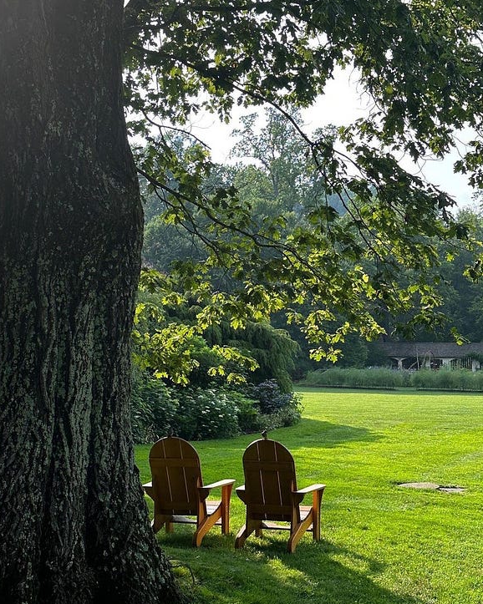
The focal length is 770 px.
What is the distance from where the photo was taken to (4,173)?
5030 mm

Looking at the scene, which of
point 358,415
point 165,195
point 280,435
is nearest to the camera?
point 165,195

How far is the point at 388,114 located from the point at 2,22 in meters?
4.04

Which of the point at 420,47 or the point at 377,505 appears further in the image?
the point at 377,505

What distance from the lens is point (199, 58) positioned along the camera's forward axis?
8.82m

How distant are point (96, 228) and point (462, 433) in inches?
646

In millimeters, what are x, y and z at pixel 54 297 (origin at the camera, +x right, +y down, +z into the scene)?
(-1217, -27, 5065)

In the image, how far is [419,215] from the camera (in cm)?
779

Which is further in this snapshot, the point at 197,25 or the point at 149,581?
the point at 197,25

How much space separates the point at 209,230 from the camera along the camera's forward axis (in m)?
9.62

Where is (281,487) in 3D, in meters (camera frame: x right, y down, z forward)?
(0.39, 1.80, 7.51)

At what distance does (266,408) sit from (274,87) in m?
14.9

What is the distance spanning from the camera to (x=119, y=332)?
537 cm

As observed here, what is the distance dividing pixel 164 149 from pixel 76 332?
5.21 meters

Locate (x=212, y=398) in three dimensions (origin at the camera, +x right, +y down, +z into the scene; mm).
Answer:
(-741, 2473, 19912)

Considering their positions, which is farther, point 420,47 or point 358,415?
point 358,415

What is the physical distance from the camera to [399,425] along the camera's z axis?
21690mm

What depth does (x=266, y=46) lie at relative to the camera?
8601mm

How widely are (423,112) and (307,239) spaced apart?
8.01 feet

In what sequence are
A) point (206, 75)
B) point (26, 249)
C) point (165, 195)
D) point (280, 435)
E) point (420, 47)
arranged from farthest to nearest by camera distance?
point (280, 435) → point (165, 195) → point (206, 75) → point (420, 47) → point (26, 249)

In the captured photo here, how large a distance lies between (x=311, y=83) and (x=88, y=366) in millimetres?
5061

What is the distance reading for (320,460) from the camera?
561 inches

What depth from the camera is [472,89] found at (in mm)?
7204
